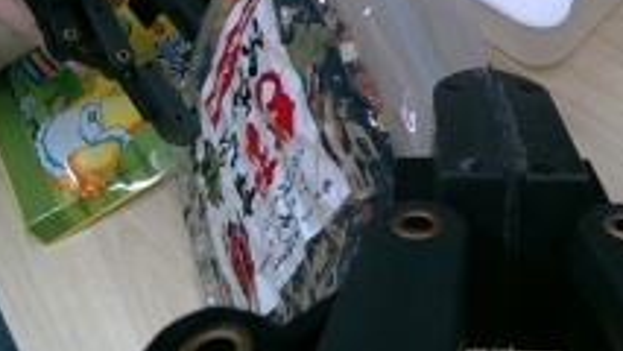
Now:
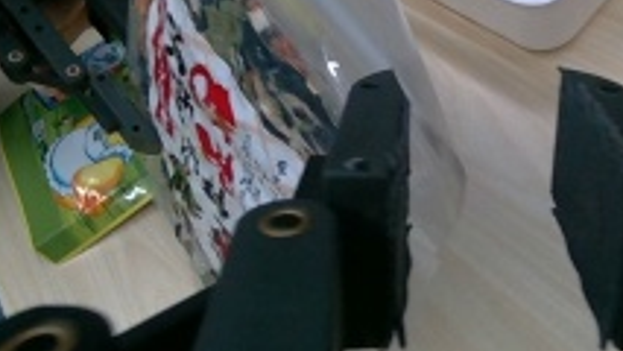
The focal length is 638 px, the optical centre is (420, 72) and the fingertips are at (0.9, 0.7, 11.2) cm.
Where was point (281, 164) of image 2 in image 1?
[327, 182]
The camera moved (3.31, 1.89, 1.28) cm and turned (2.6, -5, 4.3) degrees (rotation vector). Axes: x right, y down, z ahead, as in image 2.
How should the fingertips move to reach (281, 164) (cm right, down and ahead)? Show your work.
In image 1: (327, 182)
Lens distortion: small
Without the rotation = (327, 182) rotated by (-2.6, 5, -4.3) degrees = (392, 216)
Parallax in x = 392 - 281 = 111 px
Pixels from centre = 392 - 420 = -28 px
Depth = (focal length · move right - pixels from centre · move ahead) / parallax = (638 · 3.31 - (-28) · 1.28) / 111 = (2111.78 - (-35.84)) / 111 = 2147.62 / 111 = 19.3 cm
Right of the camera = (x - centre x) · depth / focal length = (281 - 420) · 19.3 / 638 = -4.2 cm
Down from the camera = (y - centre y) · depth / focal length = (164 - 72) · 19.3 / 638 = 2.8 cm
From the fingertips = (right, down, depth) - fingertips = (-4.2, 2.8, 19.3) - (0.9, 0.7, 11.2) = (-5.1, 2.1, 8.1) cm
Is that point where the fingertips would close? no
